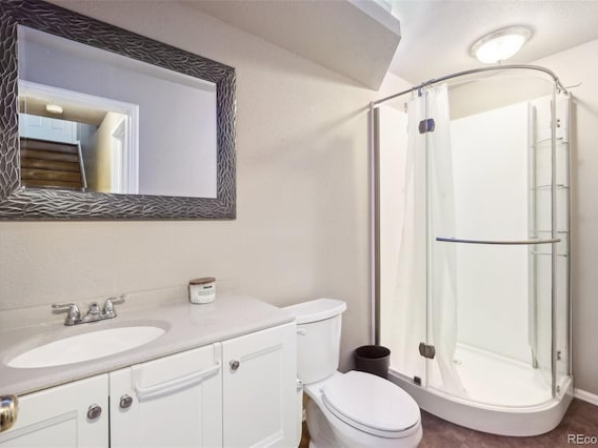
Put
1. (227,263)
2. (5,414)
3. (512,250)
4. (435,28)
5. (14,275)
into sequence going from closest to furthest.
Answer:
1. (5,414)
2. (14,275)
3. (227,263)
4. (435,28)
5. (512,250)

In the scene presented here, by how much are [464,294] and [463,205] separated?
767 millimetres

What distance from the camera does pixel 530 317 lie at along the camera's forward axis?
7.27 feet

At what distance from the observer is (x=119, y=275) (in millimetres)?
1235

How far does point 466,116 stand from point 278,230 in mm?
1840

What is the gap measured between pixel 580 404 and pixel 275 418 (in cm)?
222

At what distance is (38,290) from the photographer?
3.55 feet

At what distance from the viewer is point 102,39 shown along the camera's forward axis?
1.20 meters

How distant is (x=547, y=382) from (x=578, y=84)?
2044mm

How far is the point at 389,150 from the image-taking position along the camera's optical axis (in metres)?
2.34

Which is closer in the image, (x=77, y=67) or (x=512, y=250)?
(x=77, y=67)

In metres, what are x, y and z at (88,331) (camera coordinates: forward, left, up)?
(1.03, 0.72, -0.37)

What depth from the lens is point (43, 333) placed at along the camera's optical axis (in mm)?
1014

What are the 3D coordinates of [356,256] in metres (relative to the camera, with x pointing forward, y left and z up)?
(2.19, -0.42, -0.23)

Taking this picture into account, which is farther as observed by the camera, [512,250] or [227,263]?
[512,250]

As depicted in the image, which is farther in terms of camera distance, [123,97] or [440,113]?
[440,113]

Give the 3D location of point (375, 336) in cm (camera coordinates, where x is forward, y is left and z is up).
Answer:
(228, -58, -85)

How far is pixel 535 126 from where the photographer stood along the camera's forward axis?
212cm

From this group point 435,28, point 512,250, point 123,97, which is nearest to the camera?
point 123,97

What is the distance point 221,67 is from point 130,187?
29.7 inches

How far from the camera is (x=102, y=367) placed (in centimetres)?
80

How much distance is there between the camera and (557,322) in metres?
1.99

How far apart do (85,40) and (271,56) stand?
35.8 inches
